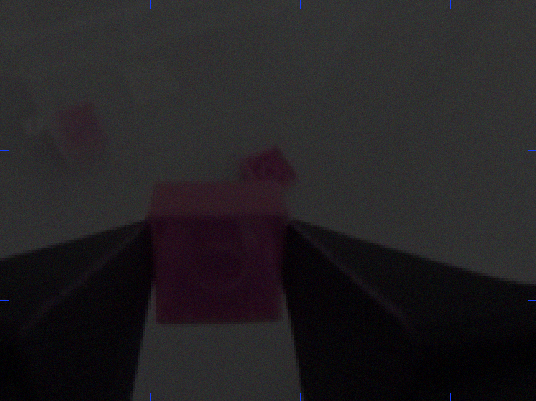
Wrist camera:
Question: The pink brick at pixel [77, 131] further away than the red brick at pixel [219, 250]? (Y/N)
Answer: Y

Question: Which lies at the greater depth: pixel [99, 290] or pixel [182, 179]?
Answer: pixel [182, 179]

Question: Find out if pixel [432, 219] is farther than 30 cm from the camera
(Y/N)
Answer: Y

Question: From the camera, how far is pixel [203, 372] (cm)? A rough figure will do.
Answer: roughly 30 cm

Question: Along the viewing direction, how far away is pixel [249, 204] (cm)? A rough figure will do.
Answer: roughly 11 cm

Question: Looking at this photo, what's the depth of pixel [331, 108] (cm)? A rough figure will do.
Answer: roughly 42 cm

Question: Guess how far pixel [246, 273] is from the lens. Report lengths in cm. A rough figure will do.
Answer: roughly 11 cm

